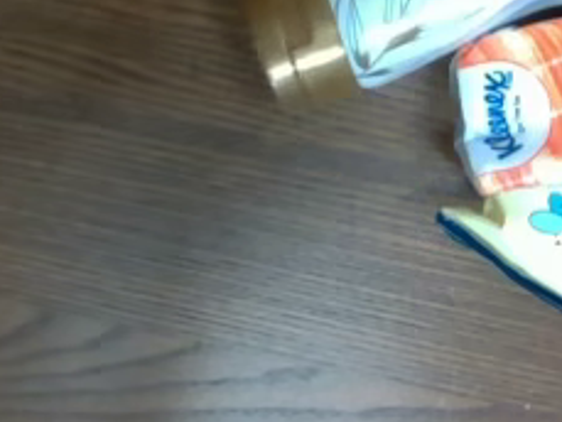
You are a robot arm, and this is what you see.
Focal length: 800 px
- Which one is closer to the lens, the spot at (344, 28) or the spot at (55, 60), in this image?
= spot at (344, 28)
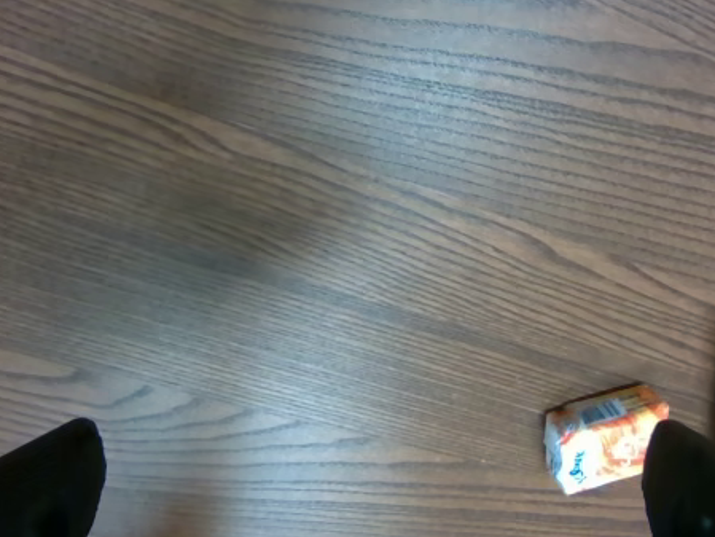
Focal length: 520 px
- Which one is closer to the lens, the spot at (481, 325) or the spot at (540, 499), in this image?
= spot at (481, 325)
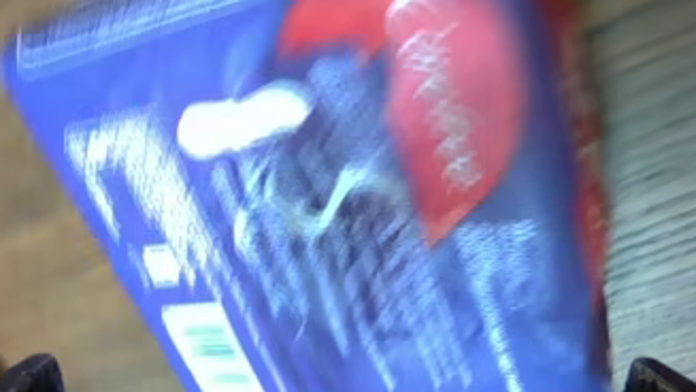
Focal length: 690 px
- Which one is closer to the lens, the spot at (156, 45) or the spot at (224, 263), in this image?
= spot at (156, 45)
